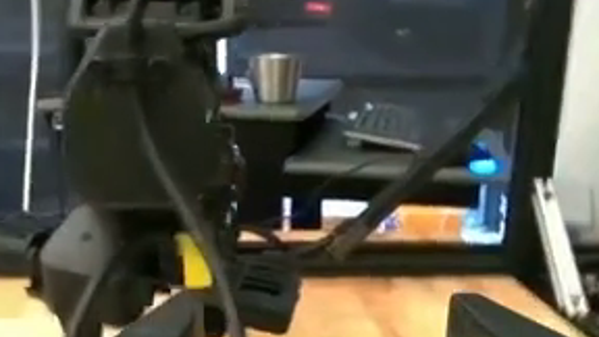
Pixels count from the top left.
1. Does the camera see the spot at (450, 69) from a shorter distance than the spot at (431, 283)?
no
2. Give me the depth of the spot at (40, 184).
approximately 1110 millimetres
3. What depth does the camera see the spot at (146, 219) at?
approximately 310 millimetres
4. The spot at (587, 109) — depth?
approximately 2736 millimetres
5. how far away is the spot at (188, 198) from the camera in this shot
approximately 269 millimetres
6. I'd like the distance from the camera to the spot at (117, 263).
approximately 297 millimetres
